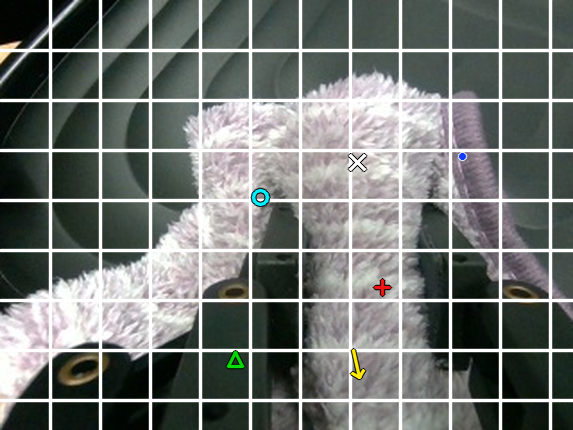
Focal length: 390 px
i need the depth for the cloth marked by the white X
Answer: Around 10 cm.
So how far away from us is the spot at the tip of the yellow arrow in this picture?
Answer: Around 8 cm.
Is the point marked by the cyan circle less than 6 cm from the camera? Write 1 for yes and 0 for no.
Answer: 0
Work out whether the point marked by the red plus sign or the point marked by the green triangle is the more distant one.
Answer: The point marked by the red plus sign.
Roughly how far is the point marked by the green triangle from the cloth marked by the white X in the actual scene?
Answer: Around 6 cm.
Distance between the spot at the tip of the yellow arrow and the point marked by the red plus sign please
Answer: Around 2 cm.
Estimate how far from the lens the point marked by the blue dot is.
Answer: Around 12 cm.
